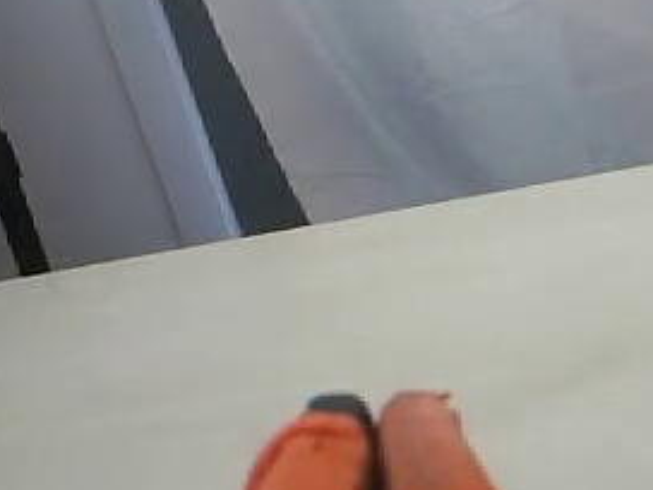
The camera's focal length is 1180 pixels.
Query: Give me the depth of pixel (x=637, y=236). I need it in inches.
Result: ~24.7 in
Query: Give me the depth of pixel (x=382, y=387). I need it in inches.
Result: ~22.1 in
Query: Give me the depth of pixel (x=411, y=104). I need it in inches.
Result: ~34.9 in
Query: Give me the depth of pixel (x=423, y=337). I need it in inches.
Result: ~23.4 in
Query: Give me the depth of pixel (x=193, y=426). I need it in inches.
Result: ~22.7 in
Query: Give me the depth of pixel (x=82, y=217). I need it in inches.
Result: ~51.3 in
